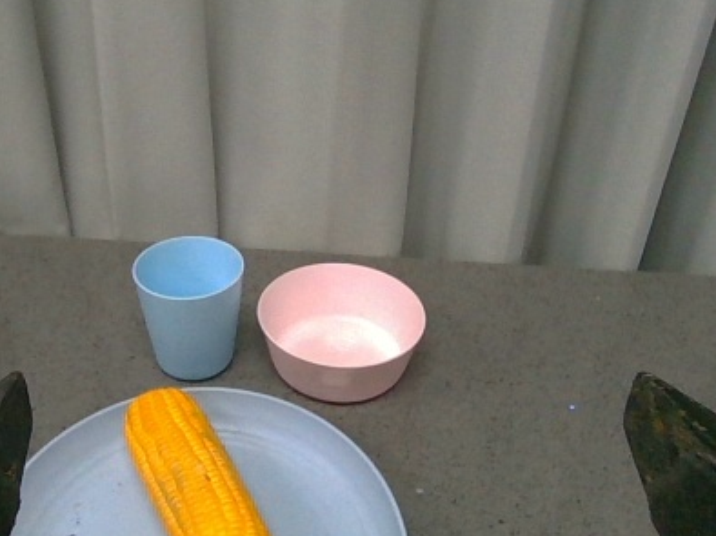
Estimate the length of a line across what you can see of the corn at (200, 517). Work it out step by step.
Physical size ≈ 4.5 cm
Opposite edges: (170, 534), (248, 491)
Size in the image = √((248 - 170)² + (534 - 491)²) = 89 px
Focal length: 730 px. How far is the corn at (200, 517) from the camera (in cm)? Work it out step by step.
Distance from the camera = focal length × physical size / size in the image = 730 × 4.5 / 89 = 36.9 cm
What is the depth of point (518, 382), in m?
0.521
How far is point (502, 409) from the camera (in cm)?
49.8
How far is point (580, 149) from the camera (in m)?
0.642
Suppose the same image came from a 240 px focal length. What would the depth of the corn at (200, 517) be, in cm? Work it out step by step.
Distance from the camera = focal length × physical size / size in the image = 240 × 4.5 / 89 = 12.1 cm
